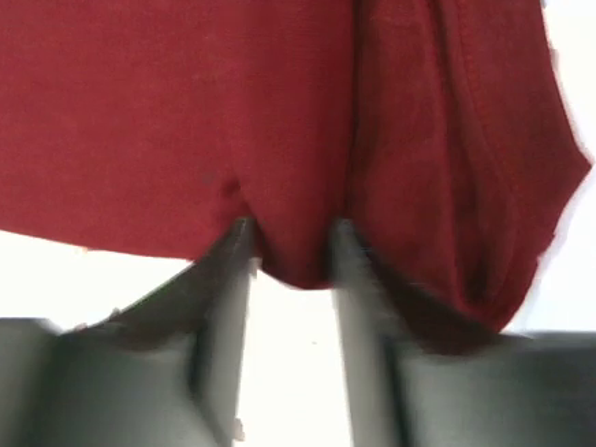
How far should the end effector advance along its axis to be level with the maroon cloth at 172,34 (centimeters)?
about 4.6 cm

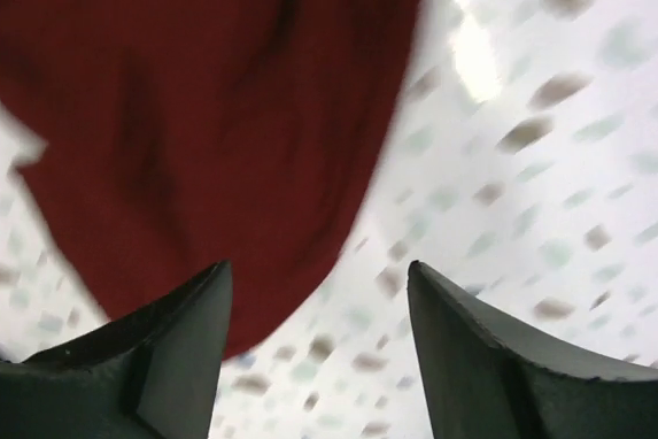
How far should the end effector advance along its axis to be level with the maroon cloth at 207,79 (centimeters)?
about 10.2 cm

